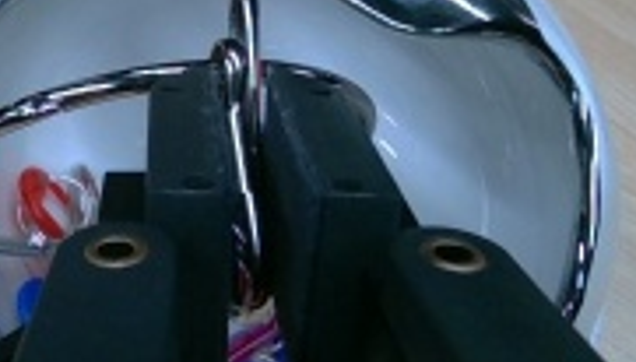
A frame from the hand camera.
I'm trying to figure out if the point at (310, 124) or the point at (325, 15) is closer to the camera. Which? Answer: the point at (310, 124)
How far back from the lens is the point at (5, 296)? Answer: 153 mm
does the point at (138, 275) exceed 50 mm in distance from the camera
(yes/no) Answer: yes
Say which is more distant from the camera: the point at (339, 328) or the point at (79, 170). Answer: the point at (79, 170)
Give me the depth of the point at (209, 247). Answer: 80 mm
How much distance lies between the point at (138, 275) and the point at (325, 15), point to point? Answer: 128 mm
If you measured straight from the point at (209, 247) to the point at (5, 296) with a ruler, what would you get? Answer: 91 mm
